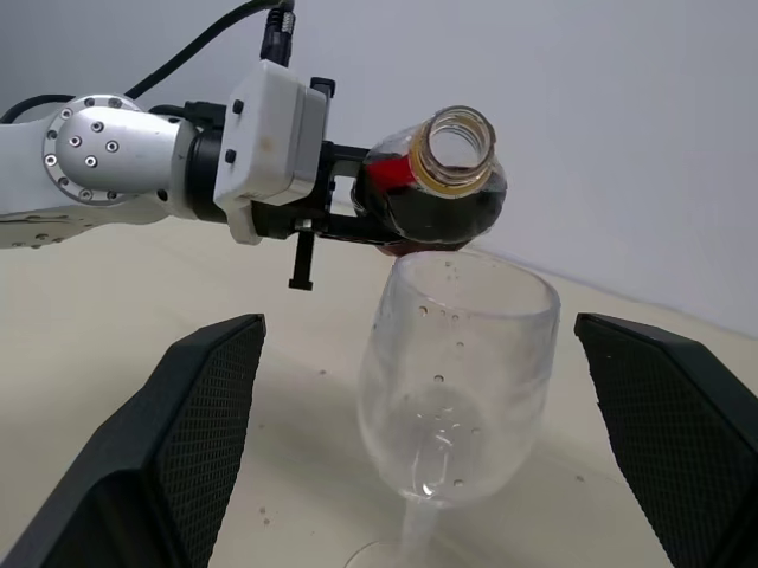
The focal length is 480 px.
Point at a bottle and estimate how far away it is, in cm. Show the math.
Location: (430, 180)
Endpoints: (404, 130), (463, 245)
Span in the image = √((463 - 404)² + (245 - 130)²) = 129 px
Actual span ≈ 5.1 cm
Distance from the camera = focal length × actual span / span in the image = 480 × 5.1 / 129 = 19.0 cm
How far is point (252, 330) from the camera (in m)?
0.095
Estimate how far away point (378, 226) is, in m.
0.220
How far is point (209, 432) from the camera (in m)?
0.072
